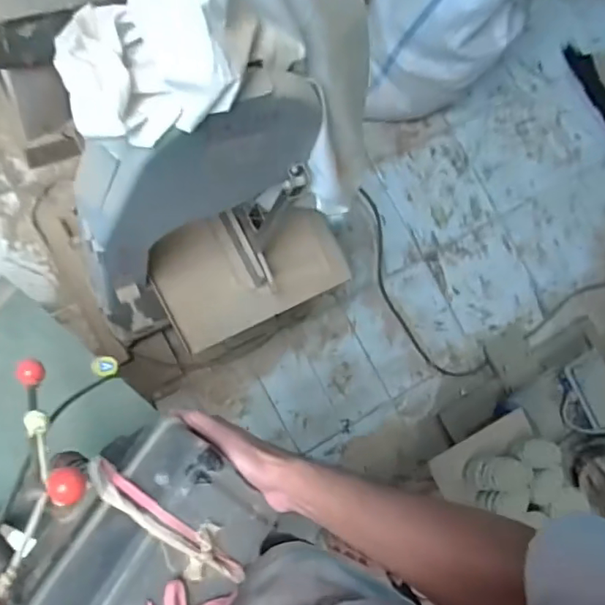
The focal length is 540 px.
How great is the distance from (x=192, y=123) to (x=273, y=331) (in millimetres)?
876

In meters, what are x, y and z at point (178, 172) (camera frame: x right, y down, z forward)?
(-0.142, -0.139, 0.638)

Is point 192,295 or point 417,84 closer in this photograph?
point 192,295

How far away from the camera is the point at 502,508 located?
103.9cm

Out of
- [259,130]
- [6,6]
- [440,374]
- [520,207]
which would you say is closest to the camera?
[259,130]

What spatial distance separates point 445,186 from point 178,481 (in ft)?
4.865

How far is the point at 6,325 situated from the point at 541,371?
1.353 metres

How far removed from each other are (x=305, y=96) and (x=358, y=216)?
0.963m

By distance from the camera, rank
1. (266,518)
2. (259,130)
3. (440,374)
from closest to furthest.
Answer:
(266,518) → (259,130) → (440,374)

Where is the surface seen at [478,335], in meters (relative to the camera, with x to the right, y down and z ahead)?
(0.497, 0.111, 1.596)

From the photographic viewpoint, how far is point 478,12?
4.630 feet

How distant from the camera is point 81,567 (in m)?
0.381

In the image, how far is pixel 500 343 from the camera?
1.617 m

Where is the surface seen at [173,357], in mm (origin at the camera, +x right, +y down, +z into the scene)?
(-317, 141, 1290)

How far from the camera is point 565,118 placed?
6.280ft

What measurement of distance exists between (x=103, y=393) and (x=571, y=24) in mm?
2011

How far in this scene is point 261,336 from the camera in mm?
1370

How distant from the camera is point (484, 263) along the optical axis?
1.688 meters

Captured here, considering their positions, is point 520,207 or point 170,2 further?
point 520,207

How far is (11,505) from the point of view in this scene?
460mm

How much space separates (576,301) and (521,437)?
2.680 ft

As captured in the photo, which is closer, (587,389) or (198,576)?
(198,576)

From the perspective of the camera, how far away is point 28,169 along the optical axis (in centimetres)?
135.6
